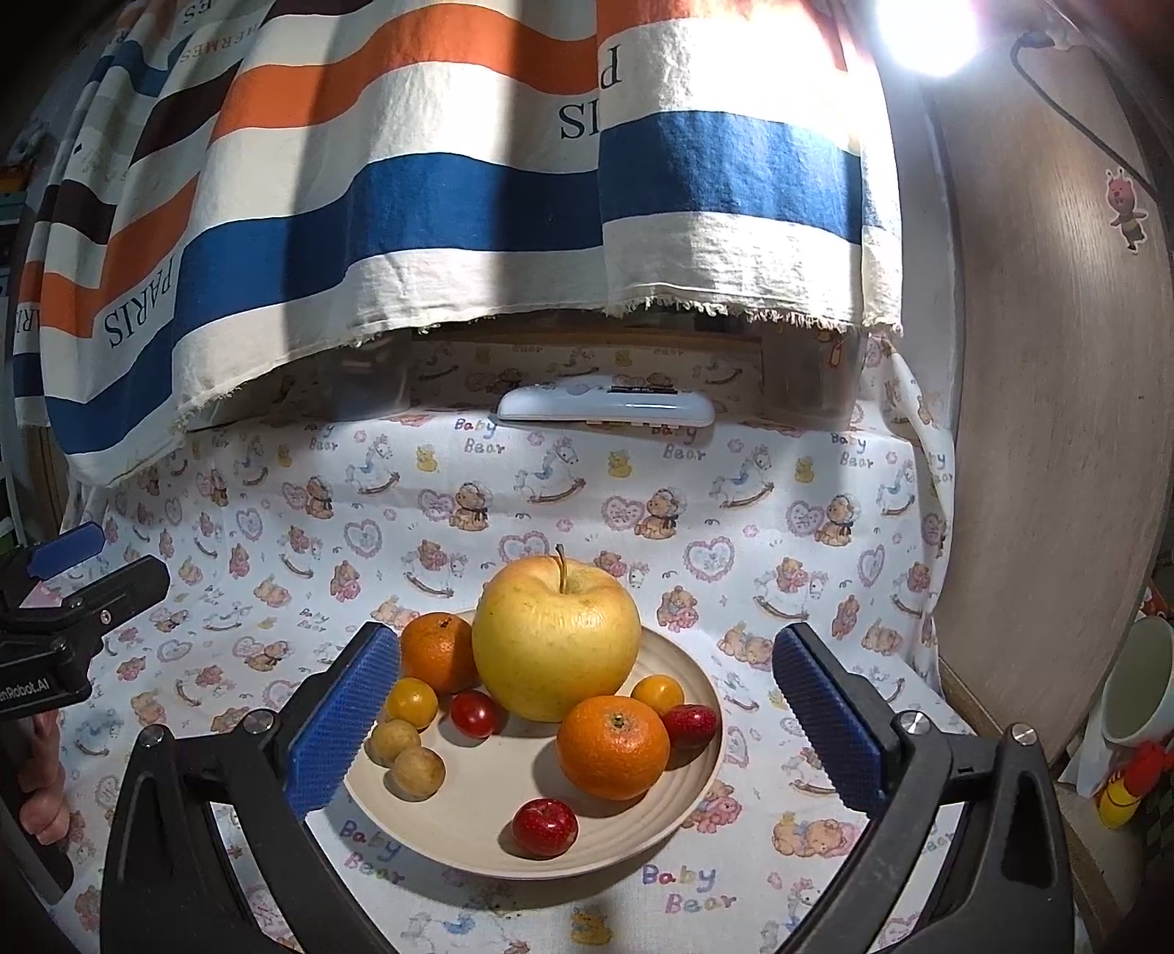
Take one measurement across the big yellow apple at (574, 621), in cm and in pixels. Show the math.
Real size ≈ 8.4 cm
Opposite edges: (478, 671), (628, 594)
Apparent size = √((628 - 478)² + (671 - 594)²) = 169 px
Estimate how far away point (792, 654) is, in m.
0.092
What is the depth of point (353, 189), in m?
0.203
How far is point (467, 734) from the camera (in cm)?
19.6
